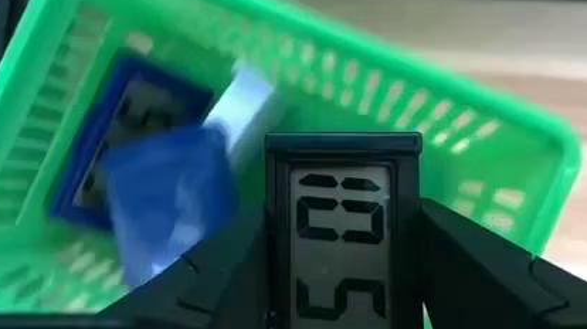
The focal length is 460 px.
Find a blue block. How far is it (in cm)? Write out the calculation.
Position in the image: (172, 186)
Endpoints: (111, 217), (234, 190)
Size in the image = √((234 - 111)² + (217 - 190)²) = 126 px
Physical size ≈ 3.5 cm
Distance = focal length × physical size / size in the image = 460 × 3.5 / 126 = 12.8 cm
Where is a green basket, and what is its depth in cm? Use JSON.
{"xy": [4, 260], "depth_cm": 14.5}
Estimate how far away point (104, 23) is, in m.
0.15
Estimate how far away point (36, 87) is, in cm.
13.6
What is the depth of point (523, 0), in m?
0.17
